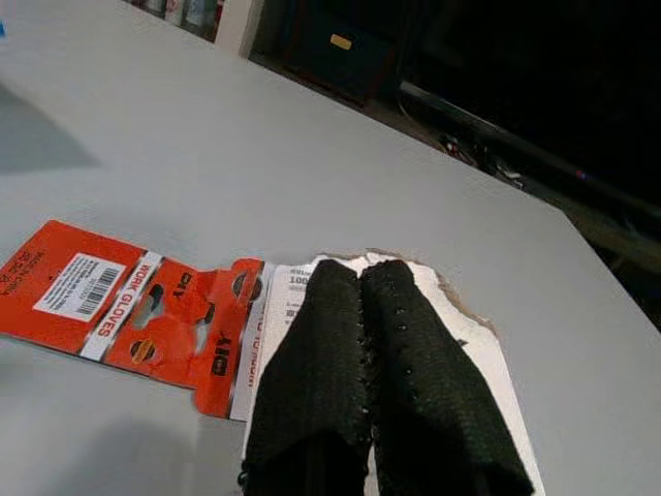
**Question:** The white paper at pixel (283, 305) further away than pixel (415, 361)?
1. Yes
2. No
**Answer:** 1

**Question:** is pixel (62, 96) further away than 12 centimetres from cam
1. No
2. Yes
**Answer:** 2

